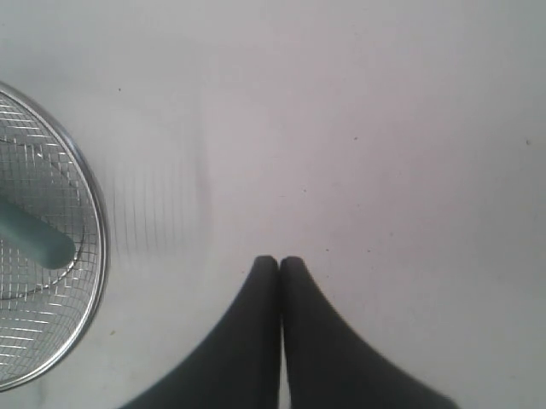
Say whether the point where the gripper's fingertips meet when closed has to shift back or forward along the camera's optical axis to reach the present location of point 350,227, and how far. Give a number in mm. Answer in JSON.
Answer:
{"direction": "forward", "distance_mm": 156}

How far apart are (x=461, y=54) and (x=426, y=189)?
8.4 centimetres

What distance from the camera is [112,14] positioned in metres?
0.280

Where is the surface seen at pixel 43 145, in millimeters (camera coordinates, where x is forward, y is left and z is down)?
(294, 158, -28)

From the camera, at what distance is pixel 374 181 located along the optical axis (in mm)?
271

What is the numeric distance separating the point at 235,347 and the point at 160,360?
25.9cm

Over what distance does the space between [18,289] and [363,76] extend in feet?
0.932

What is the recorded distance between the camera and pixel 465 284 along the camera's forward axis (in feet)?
0.888

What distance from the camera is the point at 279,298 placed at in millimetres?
94

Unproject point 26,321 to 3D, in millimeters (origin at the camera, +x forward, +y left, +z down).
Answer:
(312, 180, 100)

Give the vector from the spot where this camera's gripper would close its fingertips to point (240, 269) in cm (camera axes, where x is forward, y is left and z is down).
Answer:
(16.9, 2.3, 2.4)

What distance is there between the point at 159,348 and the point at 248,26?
0.230 metres

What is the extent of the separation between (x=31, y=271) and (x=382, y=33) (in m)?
0.290

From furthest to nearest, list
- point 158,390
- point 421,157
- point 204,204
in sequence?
point 204,204 → point 421,157 → point 158,390

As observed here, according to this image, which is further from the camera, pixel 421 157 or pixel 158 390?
pixel 421 157

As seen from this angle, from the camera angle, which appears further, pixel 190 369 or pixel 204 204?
pixel 204 204

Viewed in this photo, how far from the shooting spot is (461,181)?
0.264 m

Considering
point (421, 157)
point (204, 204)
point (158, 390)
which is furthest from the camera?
point (204, 204)

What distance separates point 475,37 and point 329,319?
23.3 centimetres

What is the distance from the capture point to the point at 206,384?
0.063 m

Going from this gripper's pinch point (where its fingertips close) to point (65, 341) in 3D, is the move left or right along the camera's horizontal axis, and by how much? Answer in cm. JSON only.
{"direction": "left", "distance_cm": 11.8}

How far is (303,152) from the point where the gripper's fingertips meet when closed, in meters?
0.165

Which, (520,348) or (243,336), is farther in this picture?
(520,348)

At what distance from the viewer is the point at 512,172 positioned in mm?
260

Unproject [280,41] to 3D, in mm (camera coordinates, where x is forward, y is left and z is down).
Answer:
(268, -5, -92)

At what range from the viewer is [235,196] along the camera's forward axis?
283 millimetres

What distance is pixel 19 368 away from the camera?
0.319 meters
